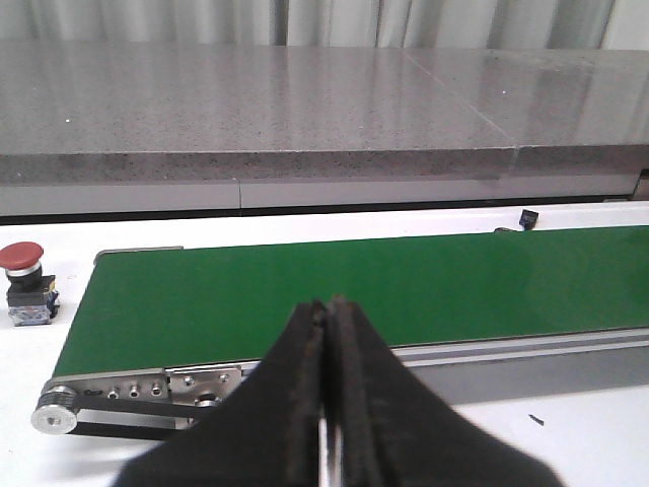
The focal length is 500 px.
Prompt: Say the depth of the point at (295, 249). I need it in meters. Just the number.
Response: 0.489

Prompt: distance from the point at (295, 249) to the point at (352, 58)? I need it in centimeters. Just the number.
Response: 72.5

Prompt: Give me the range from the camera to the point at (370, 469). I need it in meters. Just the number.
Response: 0.064

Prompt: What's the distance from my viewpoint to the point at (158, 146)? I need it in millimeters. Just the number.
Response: 623

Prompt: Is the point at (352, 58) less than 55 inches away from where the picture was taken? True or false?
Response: true

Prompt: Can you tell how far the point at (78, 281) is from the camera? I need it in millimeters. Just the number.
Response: 539

